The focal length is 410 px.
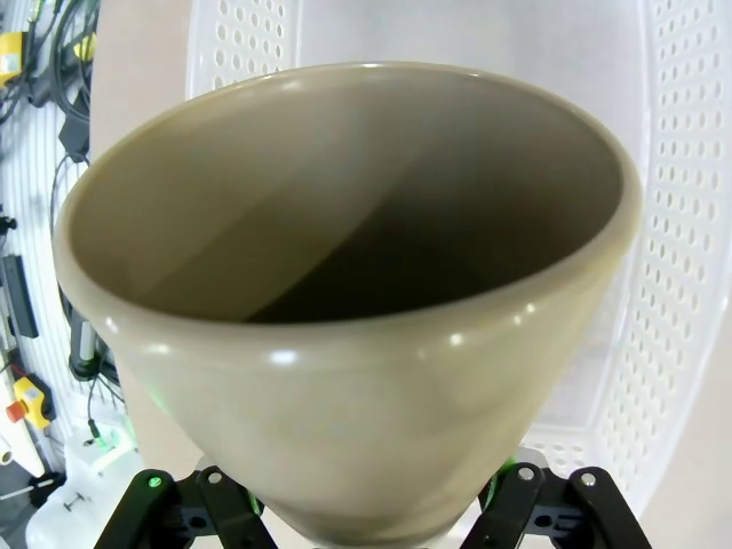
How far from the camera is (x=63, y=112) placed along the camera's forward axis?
41.8 centimetres

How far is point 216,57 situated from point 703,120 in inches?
8.82

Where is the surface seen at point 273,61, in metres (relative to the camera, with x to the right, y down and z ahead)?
(-0.049, -0.121, 0.194)

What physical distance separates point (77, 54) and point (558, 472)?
63.5 centimetres

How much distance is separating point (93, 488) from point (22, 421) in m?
0.356

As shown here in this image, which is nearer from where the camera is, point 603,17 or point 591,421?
point 603,17

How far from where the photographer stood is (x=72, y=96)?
1.262 ft

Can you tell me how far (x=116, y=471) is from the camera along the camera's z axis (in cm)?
49.8

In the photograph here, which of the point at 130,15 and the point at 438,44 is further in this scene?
the point at 130,15

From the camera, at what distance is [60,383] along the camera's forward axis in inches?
23.38

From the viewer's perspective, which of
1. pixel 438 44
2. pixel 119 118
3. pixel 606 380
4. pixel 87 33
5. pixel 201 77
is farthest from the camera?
pixel 87 33

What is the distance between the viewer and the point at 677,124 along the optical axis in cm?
15.3

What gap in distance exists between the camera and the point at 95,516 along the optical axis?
431 millimetres

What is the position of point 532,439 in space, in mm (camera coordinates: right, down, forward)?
(99, 90, 227)

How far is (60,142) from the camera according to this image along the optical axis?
435mm

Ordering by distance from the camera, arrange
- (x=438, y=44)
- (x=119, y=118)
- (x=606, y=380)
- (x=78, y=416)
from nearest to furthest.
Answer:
(x=438, y=44) → (x=606, y=380) → (x=119, y=118) → (x=78, y=416)

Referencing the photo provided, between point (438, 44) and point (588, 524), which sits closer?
point (588, 524)

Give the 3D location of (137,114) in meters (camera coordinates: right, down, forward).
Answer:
(-0.155, -0.118, 0.235)

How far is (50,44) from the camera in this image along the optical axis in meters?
0.352

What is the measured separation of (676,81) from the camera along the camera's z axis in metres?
0.149

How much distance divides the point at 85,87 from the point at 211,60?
1.263ft

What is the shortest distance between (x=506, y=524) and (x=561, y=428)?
171 millimetres

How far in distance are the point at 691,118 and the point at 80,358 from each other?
0.665 meters
